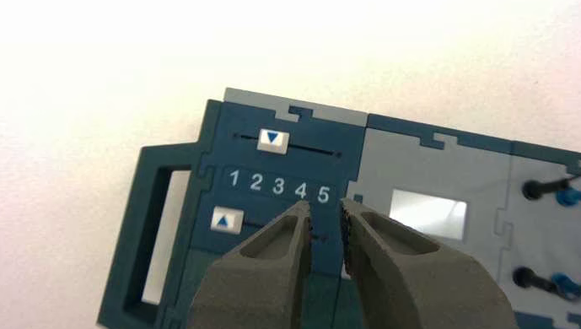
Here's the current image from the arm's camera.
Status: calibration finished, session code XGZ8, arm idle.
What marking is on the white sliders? Each white slider is marked with a blue triangle.
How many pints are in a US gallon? There are 8 pints in a US gallon.
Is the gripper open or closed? The gripper looks nearly closed, with only a narrow gap between its fingers.
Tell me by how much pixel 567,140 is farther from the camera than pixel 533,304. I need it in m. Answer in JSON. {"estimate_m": 0.097}
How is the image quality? Bright background, slightly soft focus
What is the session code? The session code is XGZ8.
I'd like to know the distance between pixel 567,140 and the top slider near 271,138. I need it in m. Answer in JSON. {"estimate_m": 0.279}
